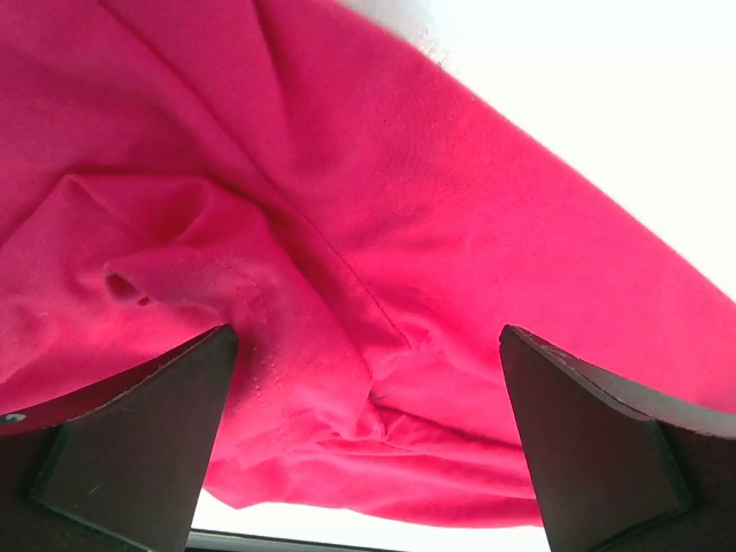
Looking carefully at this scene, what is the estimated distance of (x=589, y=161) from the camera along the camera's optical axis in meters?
0.171

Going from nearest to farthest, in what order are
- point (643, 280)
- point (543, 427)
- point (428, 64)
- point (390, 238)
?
point (543, 427) → point (428, 64) → point (390, 238) → point (643, 280)

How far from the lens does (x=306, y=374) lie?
15.8 centimetres

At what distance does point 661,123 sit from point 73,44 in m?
0.195

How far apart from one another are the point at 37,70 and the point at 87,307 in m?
0.074

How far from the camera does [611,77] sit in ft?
0.503

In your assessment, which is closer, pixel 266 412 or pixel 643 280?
pixel 266 412

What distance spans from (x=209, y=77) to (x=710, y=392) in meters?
0.339

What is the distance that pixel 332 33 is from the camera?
125 millimetres

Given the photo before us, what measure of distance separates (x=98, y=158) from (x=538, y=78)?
140mm

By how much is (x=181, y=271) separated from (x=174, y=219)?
0.022m

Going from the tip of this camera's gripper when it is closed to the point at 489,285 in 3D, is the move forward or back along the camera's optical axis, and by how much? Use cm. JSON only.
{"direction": "forward", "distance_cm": 4.6}

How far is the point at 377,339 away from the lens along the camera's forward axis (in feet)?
0.603

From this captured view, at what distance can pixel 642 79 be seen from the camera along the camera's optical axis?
0.514ft

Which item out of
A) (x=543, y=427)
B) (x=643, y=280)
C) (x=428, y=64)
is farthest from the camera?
(x=643, y=280)

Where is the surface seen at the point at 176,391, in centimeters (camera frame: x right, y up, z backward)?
(-4.6, -2.5, -10.6)

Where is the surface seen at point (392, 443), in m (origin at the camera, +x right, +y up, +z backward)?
(0.012, -0.085, -0.238)

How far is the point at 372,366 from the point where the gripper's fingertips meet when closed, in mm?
41

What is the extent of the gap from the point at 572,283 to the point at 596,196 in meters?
0.044

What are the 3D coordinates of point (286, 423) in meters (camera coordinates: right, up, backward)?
(-0.032, -0.054, -0.172)

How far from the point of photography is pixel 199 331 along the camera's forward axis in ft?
0.536

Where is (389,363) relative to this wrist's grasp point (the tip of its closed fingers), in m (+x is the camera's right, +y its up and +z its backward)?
(0.010, -0.017, -0.041)

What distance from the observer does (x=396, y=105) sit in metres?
0.141

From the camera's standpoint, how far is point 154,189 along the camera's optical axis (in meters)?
0.136

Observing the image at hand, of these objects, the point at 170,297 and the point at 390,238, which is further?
the point at 390,238

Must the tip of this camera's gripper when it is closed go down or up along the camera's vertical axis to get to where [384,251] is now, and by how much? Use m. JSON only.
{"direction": "up", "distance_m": 0.029}

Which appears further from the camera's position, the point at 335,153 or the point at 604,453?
the point at 335,153
